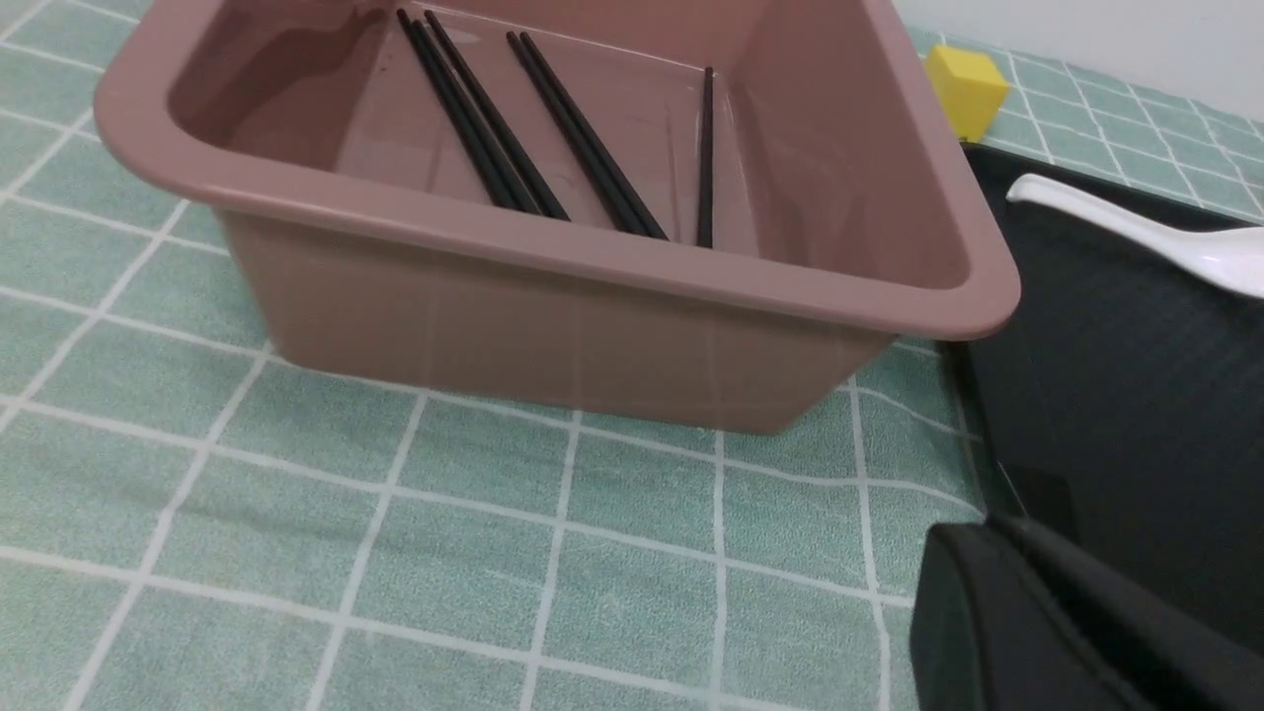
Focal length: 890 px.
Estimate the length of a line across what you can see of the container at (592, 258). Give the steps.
Physical span: about 20.5 cm
Opposite edges: (218, 217), (991, 217)
Span in pixels = 991 - 218 = 773 px
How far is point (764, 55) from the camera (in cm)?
43.6
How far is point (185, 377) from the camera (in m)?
0.253
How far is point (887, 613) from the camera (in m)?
0.261
